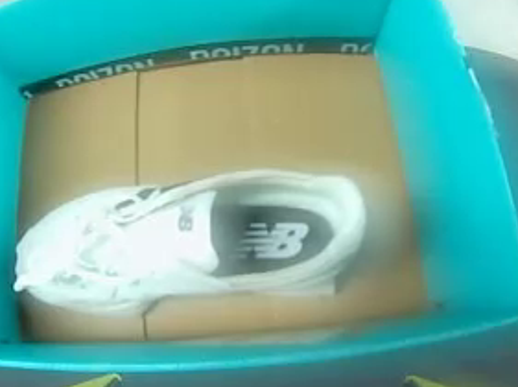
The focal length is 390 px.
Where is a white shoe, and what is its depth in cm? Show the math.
Pixel: (118, 251)
Edges: (182, 184), (195, 294)
Size in the image = √((195 − 182)² + (294 − 184)²) = 111 px
Actual size ≈ 7.2 cm
Depth = focal length × actual size / size in the image = 390 × 7.2 / 111 = 25.3 cm
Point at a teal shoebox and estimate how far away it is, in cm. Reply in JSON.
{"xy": [122, 17], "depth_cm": 28.2}
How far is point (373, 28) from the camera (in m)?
0.330
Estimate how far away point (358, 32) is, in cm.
33.5
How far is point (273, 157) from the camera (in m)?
0.351
